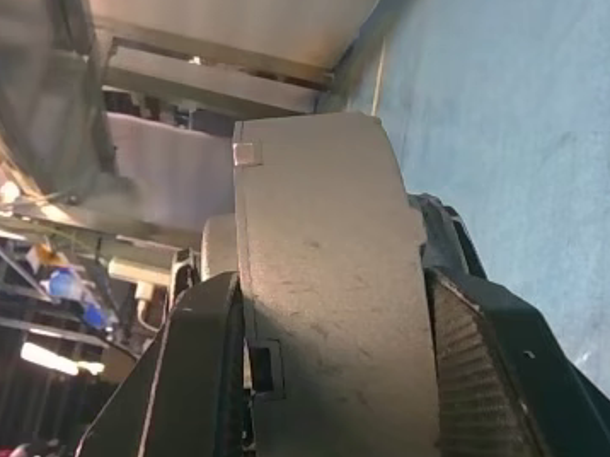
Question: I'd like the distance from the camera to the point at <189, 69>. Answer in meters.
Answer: 1.067 m.

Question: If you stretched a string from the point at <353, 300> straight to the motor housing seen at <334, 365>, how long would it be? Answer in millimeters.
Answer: 9 mm.

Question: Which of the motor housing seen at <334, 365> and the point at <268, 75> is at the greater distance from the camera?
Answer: The point at <268, 75>.

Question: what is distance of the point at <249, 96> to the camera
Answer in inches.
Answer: 44.1 in.

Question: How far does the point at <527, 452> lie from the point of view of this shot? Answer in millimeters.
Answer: 66 mm.

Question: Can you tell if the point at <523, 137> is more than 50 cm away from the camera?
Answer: No.

